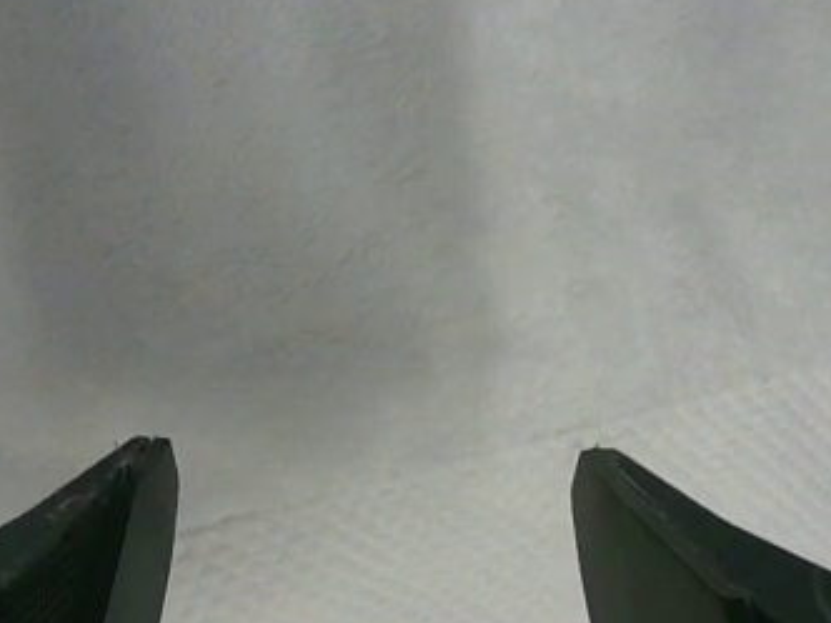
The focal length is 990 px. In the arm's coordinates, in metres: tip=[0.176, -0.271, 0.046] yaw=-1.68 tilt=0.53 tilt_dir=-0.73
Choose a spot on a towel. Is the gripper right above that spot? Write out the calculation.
Towel: at (389, 128)
Going straight down, the gripper lands at: (307, 365)
Offset right in the image ≈ 0.015 m
Offset up in the image ≈ 0.043 m
Image right, in the arm's axes = (cos(yaw), sin(yaw)) = (cos(-1.68), sin(-1.68)) = (-0.109, -0.994)
Image up, in the arm's axes = (-sin(yaw), cos(yaw)) = (0.994, -0.109)
Move = offset right × image right + offset up × image up = 0.015 × (-0.109, -0.994) + 0.043 × (0.994, -0.109) = (0.041, -0.020) m
Goal = tip + move = (0.176, -0.271) + (0.041, -0.020) = (0.217, -0.291) m
Distance to move = √(0.041² + (-0.020)²) = 0.046 m
Lined up (within 0.02 m)? 0.046 ≥ 0.02, so no
